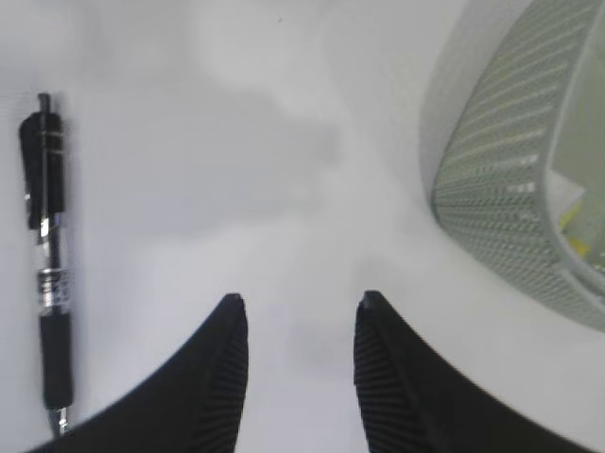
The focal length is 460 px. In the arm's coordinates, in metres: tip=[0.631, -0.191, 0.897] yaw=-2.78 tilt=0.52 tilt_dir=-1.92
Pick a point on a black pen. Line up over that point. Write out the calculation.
Black pen: pixel (41, 131)
Spot straight below the gripper: (216, 253)
Error right in the image ≈ -0.071 m
Error up in the image ≈ 0.055 m
Image right, in the arm's axes = (cos(yaw), sin(yaw)) = (cos(-2.78), sin(-2.78)) = (-0.935, -0.354)
Image up, in the arm's axes = (-sin(yaw), cos(yaw)) = (0.354, -0.935)
Move = error right · image right + error up · image up = -0.071 · (-0.935, -0.354) + 0.055 · (0.354, -0.935) = (0.086, -0.026) m
New position = tip + move = (0.631, -0.191) + (0.086, -0.026) = (0.717, -0.217) m
Distance to move = √(0.086² + (-0.026)²) = 0.090 m
Already lined up (within 0.02 m)? 0.090 ≥ 0.02, so no
